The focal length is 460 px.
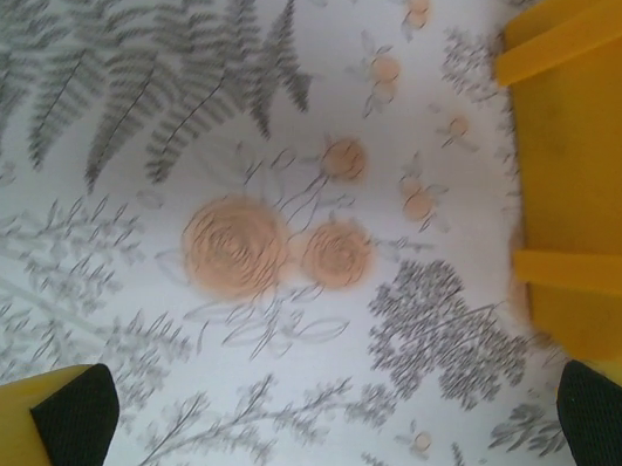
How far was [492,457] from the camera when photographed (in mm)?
209

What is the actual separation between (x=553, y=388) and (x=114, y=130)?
0.226 meters

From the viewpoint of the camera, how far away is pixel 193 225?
173 mm

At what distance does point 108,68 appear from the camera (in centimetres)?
16.5

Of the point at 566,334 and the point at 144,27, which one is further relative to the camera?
the point at 566,334

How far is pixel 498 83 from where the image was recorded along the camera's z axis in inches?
8.20

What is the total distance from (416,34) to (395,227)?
0.087 metres

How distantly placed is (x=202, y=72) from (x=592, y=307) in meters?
0.176

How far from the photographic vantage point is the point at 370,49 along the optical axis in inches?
7.61

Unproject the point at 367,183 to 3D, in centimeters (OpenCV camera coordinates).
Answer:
(2.4, -2.1, 19.2)

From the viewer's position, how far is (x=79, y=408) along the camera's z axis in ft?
0.278

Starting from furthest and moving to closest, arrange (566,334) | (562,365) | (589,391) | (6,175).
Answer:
(562,365) → (566,334) → (6,175) → (589,391)

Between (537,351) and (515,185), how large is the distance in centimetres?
8.0

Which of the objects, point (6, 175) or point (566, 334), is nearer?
point (6, 175)

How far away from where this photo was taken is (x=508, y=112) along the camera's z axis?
0.213 meters

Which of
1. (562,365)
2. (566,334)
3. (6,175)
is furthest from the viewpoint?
(562,365)

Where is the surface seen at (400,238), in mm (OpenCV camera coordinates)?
(39, 2, 196)

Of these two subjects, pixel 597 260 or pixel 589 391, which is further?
pixel 597 260

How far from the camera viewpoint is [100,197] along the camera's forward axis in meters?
0.164

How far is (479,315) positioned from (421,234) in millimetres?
48

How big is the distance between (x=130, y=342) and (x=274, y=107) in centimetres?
10.4

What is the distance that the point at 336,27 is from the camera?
0.620 feet

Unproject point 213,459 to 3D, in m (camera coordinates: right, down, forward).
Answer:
(-0.036, 0.085, 0.175)
